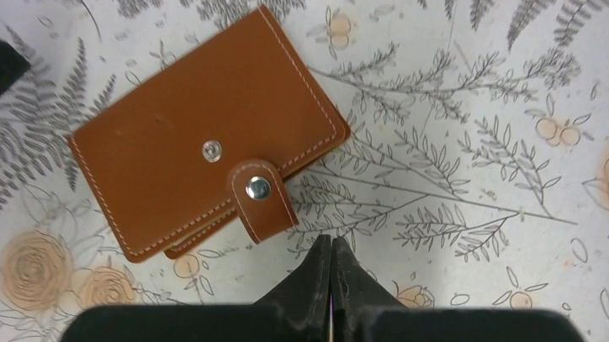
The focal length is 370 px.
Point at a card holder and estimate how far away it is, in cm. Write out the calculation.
Position in the image: (187, 154)
Opposite edges: (110, 225), (320, 87)
Size in the image = √((320 − 110)² + (225 − 87)²) = 251 px
Physical size ≈ 10.5 cm
Distance from the camera = focal length × physical size ÷ size in the image = 370 × 10.5 ÷ 251 = 15.5 cm
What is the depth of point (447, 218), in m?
0.161
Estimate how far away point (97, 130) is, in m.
0.159
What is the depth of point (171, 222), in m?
0.151
